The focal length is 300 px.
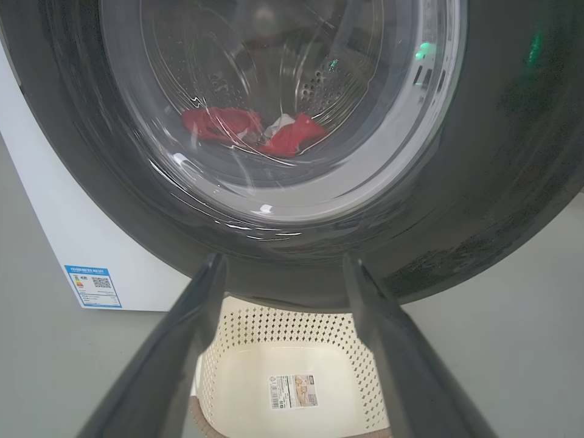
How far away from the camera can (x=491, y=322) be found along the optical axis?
0.677 meters

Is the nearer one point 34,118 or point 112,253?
point 34,118

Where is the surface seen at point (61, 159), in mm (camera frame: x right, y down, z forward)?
(-251, -65, 307)

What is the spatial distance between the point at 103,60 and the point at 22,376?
1.643 ft

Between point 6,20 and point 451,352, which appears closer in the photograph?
point 6,20

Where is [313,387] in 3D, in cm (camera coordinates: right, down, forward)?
(3.5, 28.1, 50.1)

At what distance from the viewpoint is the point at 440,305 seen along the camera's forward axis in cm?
69.3

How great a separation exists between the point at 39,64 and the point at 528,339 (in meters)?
0.942

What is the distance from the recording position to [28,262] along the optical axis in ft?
1.972

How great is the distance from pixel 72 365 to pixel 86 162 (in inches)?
14.57

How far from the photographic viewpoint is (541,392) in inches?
22.15

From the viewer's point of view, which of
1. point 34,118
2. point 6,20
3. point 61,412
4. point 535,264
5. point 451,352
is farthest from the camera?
point 535,264

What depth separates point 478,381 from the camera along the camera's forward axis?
561mm

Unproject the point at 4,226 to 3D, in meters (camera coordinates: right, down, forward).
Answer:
(-0.674, 0.018, 0.654)

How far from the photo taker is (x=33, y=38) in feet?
0.764

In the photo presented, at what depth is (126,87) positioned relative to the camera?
1.022 ft

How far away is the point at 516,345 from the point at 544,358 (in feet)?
0.185

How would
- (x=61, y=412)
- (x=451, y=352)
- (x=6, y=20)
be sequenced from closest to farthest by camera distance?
(x=6, y=20)
(x=61, y=412)
(x=451, y=352)

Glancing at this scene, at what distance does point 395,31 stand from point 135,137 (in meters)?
0.310

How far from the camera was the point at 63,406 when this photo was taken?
42.6 cm

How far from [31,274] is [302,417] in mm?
597

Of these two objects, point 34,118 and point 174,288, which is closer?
point 34,118

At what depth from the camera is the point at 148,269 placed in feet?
1.554
